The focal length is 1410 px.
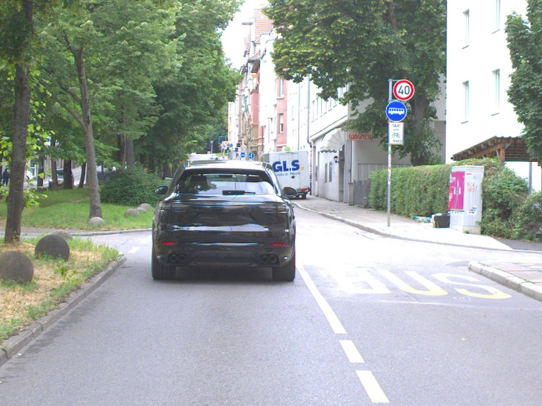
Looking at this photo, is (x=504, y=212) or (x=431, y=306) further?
(x=504, y=212)

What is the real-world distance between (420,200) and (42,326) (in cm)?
3593

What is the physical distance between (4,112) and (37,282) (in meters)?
29.9

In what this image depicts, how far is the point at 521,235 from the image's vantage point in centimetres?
3625

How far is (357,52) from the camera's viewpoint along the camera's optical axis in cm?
5926

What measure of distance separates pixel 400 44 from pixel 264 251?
42.1 meters

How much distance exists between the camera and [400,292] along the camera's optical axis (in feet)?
61.0

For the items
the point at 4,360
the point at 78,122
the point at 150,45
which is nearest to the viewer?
the point at 4,360

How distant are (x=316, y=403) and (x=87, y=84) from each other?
32.1m

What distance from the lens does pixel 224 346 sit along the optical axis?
1237 cm

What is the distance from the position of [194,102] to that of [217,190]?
4837 cm

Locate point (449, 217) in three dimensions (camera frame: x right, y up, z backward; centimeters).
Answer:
(503, -41, -3958)

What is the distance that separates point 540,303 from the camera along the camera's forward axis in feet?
59.0

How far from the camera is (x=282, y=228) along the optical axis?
18.2m

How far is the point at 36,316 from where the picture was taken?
1343cm

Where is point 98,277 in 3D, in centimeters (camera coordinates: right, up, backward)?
(-221, -95, -1805)

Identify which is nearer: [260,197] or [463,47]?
[260,197]

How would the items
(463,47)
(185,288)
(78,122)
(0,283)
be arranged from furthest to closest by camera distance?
(463,47)
(78,122)
(185,288)
(0,283)

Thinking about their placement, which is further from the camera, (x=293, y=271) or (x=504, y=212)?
(x=504, y=212)

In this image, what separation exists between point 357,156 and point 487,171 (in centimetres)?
3319

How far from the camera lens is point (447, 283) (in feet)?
67.0

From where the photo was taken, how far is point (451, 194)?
1674 inches

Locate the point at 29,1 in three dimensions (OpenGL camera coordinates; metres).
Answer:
(-3.21, 2.66, -18.79)
